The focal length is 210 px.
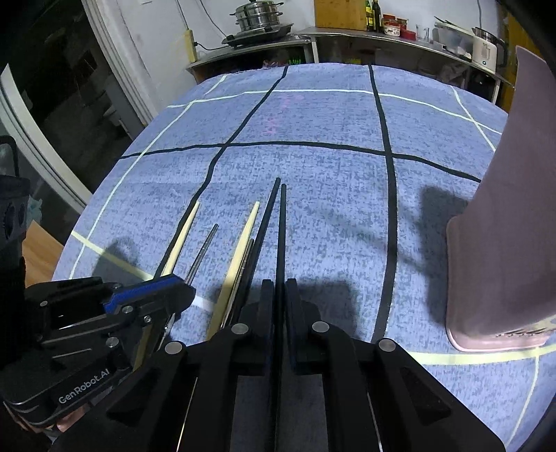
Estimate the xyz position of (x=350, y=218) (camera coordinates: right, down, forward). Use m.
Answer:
(0.050, -0.010, 0.139)

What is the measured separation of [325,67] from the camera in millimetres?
306

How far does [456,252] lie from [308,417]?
0.14 m

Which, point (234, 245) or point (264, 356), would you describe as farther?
point (234, 245)

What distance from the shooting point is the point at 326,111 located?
217 mm

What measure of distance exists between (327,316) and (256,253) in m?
0.06

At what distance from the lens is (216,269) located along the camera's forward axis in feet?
0.47

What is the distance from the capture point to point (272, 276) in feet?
0.43

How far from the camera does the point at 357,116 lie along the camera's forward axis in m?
0.20

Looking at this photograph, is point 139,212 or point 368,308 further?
point 139,212

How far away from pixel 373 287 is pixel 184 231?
0.480 feet

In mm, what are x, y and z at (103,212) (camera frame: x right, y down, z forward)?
(-229, -28, 215)

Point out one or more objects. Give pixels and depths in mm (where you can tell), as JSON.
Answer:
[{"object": "pink utensil holder", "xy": [504, 226]}, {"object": "black chopstick", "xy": [282, 226], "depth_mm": 148}]

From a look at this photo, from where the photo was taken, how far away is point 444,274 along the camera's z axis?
104mm

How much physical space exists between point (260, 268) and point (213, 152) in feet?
0.48

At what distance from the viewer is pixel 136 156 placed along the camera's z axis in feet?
0.87

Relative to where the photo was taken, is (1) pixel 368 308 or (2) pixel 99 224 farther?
(2) pixel 99 224

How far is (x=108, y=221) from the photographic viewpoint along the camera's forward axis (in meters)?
0.20
